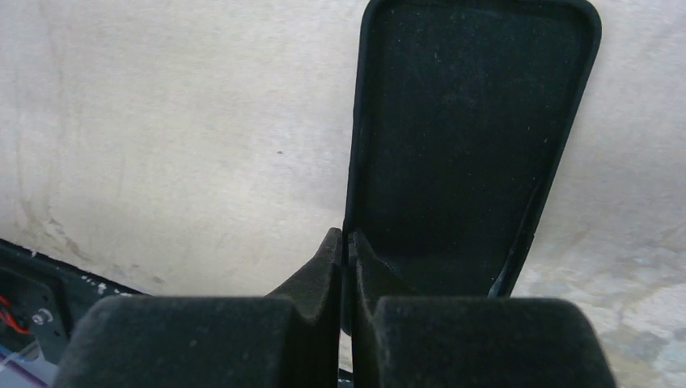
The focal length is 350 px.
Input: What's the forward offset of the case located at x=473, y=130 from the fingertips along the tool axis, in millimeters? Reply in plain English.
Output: Counting only the direction the gripper points, the case located at x=473, y=130 is ahead of the jaw tips by 23 millimeters.
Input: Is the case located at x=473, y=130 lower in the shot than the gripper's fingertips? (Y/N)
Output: N.
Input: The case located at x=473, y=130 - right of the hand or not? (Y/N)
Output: Y
